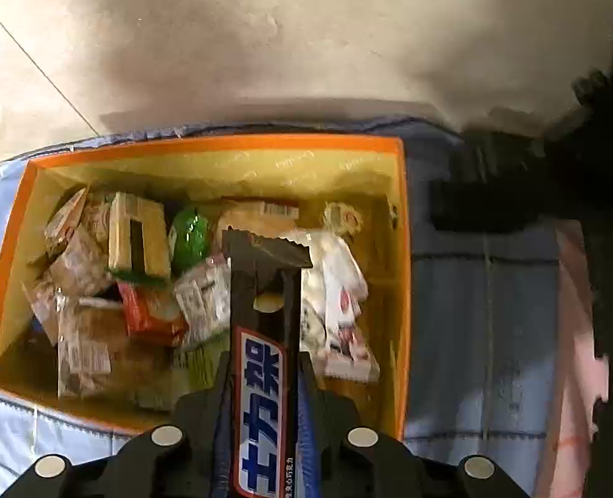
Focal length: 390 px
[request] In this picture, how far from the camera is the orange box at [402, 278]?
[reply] 24.2 cm.
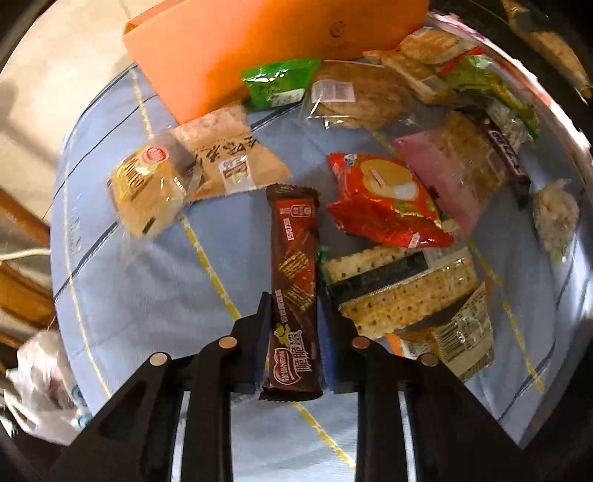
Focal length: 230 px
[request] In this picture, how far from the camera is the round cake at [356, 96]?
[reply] 15.5 cm.
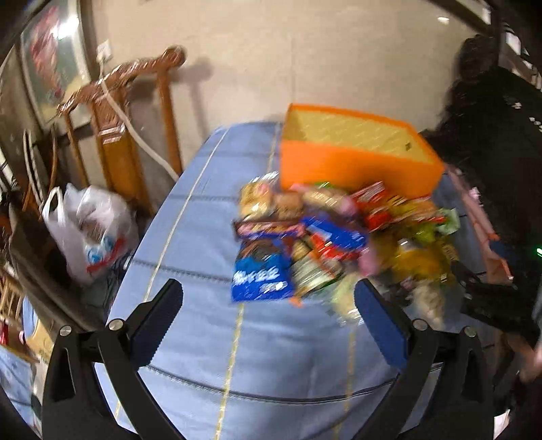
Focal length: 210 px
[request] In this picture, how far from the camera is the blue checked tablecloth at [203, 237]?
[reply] 33.2 cm.
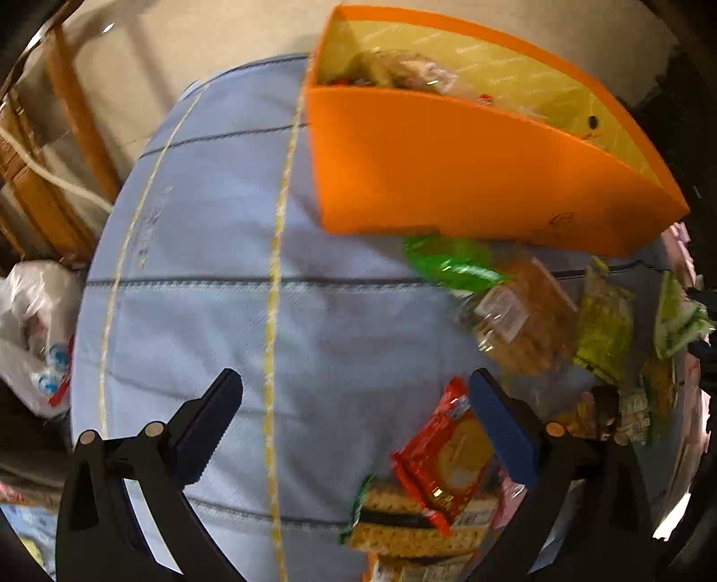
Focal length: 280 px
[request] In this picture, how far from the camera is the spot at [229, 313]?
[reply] 17.6 cm.
